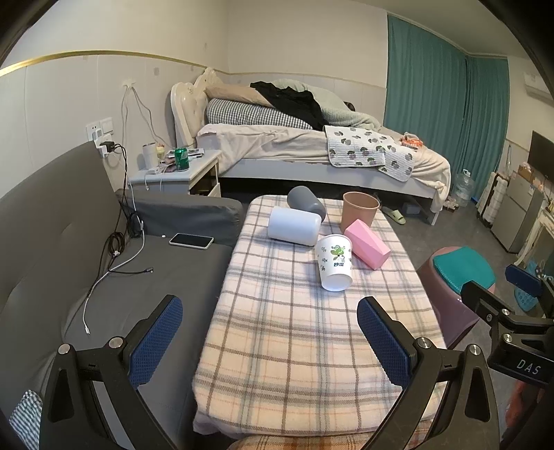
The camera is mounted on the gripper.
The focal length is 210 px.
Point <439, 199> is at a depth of one hundred twenty-six centimetres.
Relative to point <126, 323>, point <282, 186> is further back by one hundred fourteen centimetres.
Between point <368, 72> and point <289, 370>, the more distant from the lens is point <368, 72>.
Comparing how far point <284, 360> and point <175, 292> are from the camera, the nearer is point <284, 360>.
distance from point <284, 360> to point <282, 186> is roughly one hundred forty-seven centimetres
